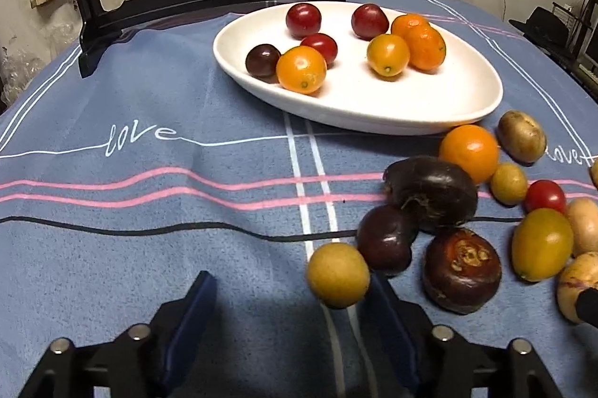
Say someone nudges the white oval plate at x=420, y=104 straight toward the middle of the picture. Would it slide left or right?
Answer: left
Which vertical line of a 3x3 composition grid lies closer to the white oval plate at x=420, y=104: right or left?
Answer: right
